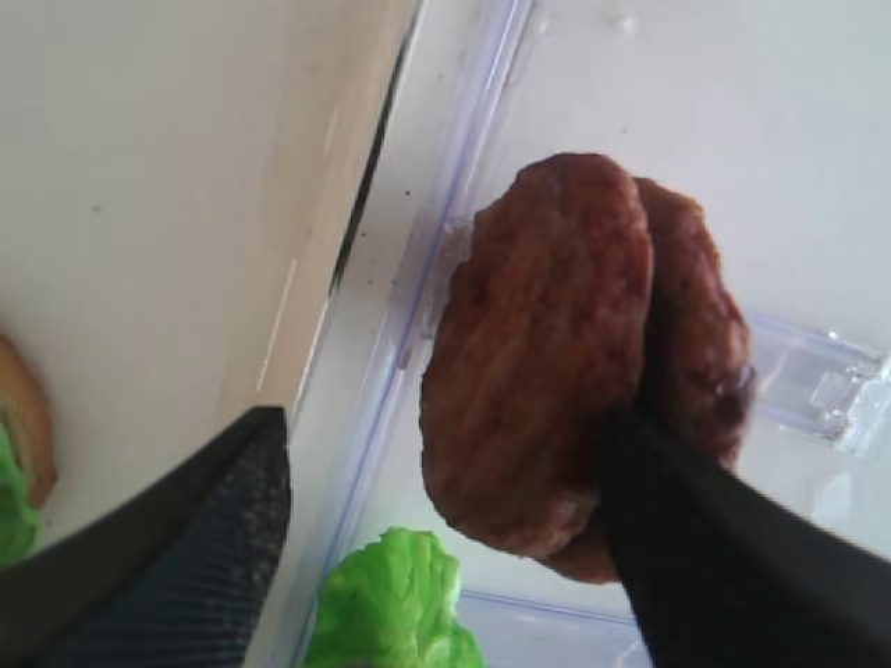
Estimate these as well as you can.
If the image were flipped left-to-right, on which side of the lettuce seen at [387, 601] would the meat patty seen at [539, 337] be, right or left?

left

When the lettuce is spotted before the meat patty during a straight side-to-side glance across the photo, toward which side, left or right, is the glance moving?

right

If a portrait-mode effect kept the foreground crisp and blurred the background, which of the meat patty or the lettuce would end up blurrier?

the lettuce

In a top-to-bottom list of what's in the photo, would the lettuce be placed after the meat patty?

yes

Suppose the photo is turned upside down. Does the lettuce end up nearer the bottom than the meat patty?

no

